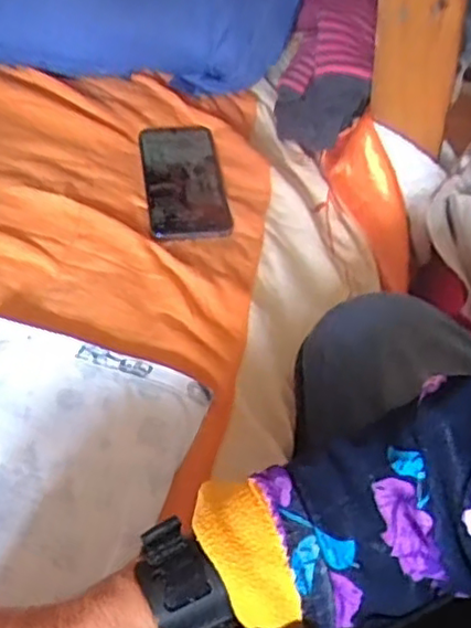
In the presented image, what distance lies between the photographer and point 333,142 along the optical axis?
0.746 m

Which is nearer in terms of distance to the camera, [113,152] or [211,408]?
[211,408]

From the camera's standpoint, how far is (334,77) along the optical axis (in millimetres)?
731

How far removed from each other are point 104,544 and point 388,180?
439 mm

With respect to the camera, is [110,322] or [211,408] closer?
[211,408]

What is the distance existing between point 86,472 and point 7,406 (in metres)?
0.085

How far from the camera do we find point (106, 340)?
561mm

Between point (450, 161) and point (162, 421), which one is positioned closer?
point (162, 421)

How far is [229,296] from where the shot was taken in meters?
0.589

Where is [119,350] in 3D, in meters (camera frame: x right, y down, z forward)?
(-0.092, 0.029, 0.549)

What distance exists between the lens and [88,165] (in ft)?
2.393

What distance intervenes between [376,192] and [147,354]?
0.285 metres

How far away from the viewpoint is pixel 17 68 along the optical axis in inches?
34.78

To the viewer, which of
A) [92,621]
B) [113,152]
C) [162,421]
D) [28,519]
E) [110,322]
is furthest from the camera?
[113,152]

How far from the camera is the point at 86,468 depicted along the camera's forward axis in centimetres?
47.0

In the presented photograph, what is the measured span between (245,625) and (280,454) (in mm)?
188

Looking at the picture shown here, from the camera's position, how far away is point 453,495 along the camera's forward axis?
311mm

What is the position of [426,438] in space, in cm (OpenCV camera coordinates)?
(8.6, 5.7, 32.4)

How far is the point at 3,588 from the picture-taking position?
406 millimetres

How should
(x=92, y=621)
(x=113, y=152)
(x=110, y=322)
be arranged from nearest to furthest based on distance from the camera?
(x=92, y=621)
(x=110, y=322)
(x=113, y=152)

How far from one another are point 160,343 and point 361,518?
0.276 meters

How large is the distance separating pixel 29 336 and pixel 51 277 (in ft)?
0.274

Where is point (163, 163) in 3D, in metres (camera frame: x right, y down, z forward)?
(-0.074, -0.150, 0.729)
